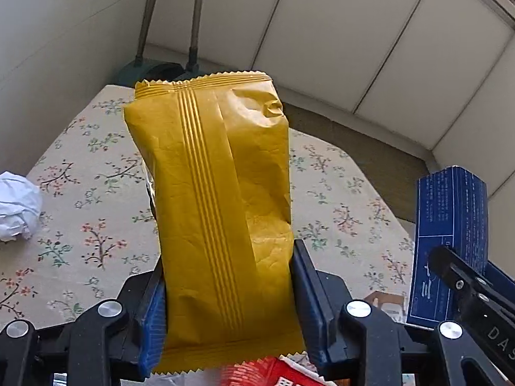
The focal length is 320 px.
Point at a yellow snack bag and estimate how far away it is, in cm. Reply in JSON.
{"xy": [211, 136], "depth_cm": 10.3}
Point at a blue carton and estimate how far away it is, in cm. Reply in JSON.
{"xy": [452, 198], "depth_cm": 17.2}
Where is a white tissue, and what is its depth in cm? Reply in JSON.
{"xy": [11, 208], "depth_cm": 24.7}
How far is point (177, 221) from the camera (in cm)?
9.7
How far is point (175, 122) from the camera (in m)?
0.106
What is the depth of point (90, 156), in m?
0.389
